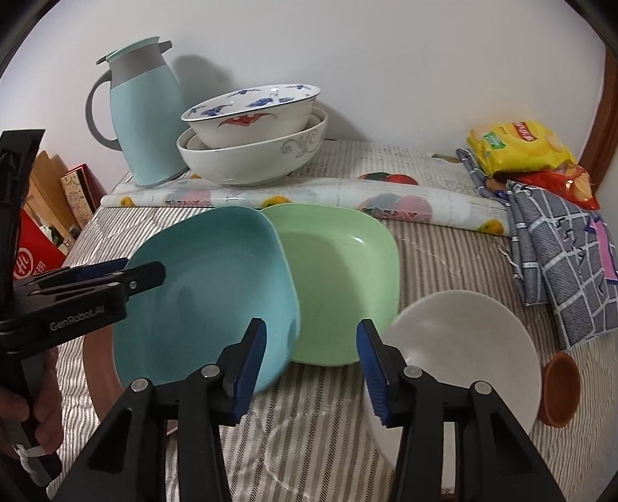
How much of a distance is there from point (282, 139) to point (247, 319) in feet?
0.545

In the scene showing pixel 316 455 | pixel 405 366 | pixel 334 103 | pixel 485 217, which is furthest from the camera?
pixel 334 103

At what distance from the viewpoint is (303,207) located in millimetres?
231

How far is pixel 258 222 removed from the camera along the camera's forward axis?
16.8 centimetres

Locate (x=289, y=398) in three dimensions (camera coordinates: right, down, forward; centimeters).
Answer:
(-1.4, 10.5, 15.2)

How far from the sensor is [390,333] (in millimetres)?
123

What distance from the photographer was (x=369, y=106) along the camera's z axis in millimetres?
331

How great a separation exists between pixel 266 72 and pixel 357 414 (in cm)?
43.9

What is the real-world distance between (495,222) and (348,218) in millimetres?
175

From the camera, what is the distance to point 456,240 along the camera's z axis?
234 mm

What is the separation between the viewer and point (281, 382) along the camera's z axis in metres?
0.159

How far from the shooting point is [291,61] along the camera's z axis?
0.945 feet

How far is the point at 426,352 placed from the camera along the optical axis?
0.152 metres

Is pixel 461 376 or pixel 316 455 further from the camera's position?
pixel 461 376

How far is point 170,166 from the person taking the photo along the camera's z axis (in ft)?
1.052

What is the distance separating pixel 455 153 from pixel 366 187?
0.825ft

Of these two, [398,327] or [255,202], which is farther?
[255,202]

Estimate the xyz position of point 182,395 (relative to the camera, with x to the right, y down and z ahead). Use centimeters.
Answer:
(-4.0, 4.4, 5.9)

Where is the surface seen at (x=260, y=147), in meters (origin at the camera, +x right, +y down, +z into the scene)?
(-0.046, -0.099, 0.216)

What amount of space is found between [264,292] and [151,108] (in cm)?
31.1

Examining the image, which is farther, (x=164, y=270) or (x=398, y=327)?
(x=164, y=270)

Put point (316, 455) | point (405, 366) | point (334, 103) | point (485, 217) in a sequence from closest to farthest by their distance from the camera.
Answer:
1. point (405, 366)
2. point (316, 455)
3. point (485, 217)
4. point (334, 103)

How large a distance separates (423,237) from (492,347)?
0.454 feet
